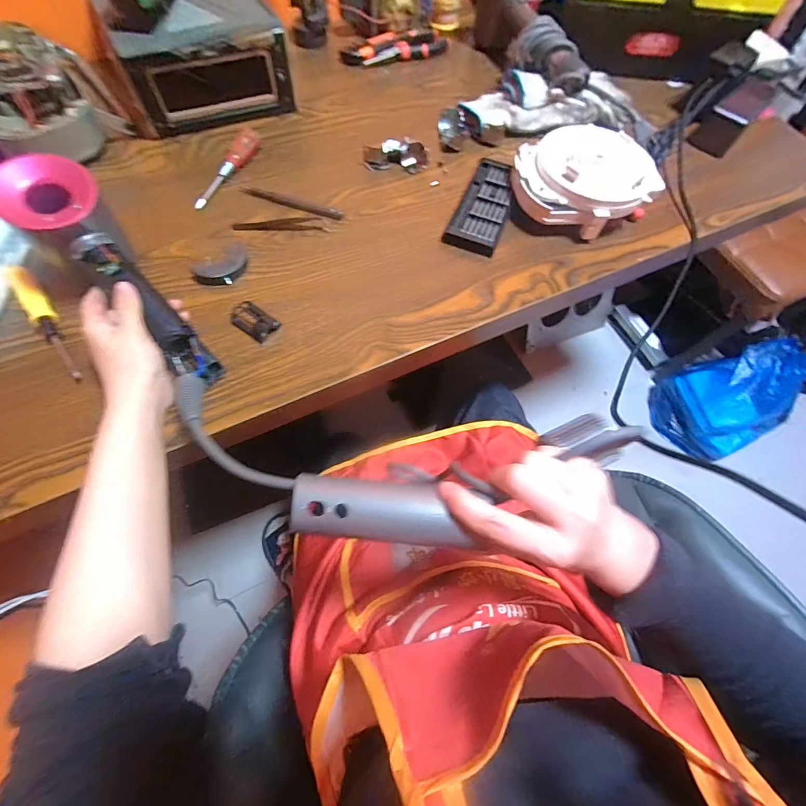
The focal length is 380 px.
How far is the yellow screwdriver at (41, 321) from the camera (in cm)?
36.4
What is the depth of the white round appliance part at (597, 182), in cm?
47.4
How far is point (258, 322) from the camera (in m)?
0.38
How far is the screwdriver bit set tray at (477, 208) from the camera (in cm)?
48.4
